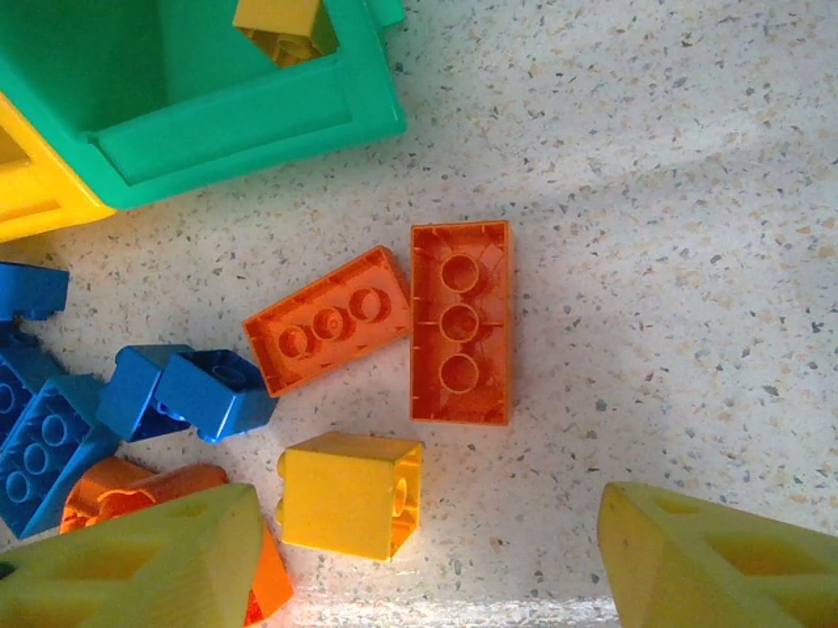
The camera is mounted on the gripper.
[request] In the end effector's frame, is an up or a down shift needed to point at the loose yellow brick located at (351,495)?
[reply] Down
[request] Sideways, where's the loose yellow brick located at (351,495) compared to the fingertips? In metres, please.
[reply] Left by 0.023 metres
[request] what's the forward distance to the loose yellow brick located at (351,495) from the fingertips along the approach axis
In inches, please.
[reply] 2.0 inches
